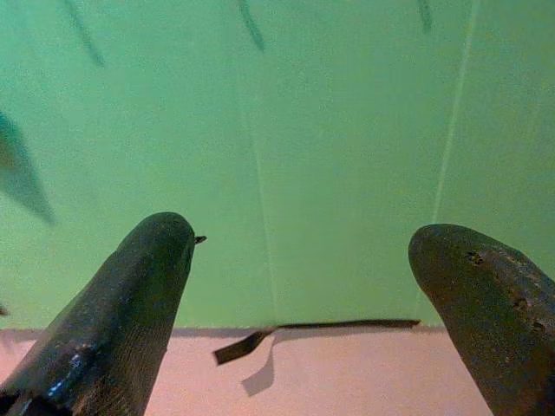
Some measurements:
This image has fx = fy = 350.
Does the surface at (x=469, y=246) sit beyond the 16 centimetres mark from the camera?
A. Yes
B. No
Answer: B. No
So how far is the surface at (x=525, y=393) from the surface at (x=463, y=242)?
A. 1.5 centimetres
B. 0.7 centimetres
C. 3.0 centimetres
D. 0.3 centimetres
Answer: C. 3.0 centimetres
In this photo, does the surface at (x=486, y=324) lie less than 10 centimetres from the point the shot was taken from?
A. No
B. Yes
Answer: B. Yes
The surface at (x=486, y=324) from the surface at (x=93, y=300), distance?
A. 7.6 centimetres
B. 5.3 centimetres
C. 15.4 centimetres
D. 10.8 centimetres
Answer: A. 7.6 centimetres
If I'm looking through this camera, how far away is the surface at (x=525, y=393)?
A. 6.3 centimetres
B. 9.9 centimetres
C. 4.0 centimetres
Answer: A. 6.3 centimetres
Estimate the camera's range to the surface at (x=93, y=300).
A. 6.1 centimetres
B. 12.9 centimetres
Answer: A. 6.1 centimetres
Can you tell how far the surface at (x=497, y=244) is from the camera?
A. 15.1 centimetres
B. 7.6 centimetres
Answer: B. 7.6 centimetres
